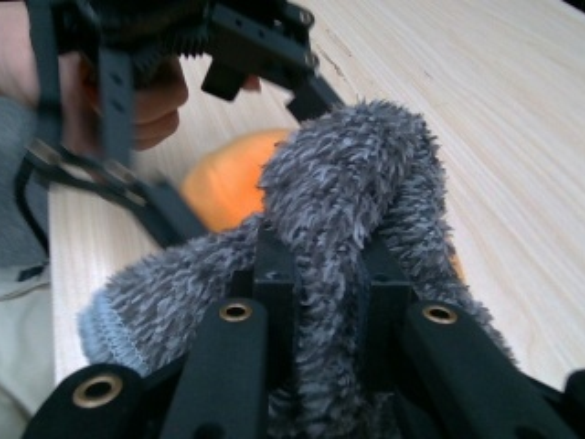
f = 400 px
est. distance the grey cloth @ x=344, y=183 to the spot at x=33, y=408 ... 12.3in
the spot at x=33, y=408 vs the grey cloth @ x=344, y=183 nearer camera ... The grey cloth @ x=344, y=183
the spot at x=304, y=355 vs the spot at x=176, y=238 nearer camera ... The spot at x=304, y=355
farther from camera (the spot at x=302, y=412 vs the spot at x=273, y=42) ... The spot at x=273, y=42
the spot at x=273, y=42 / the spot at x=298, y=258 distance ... 4.7in
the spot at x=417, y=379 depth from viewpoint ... 2.5in
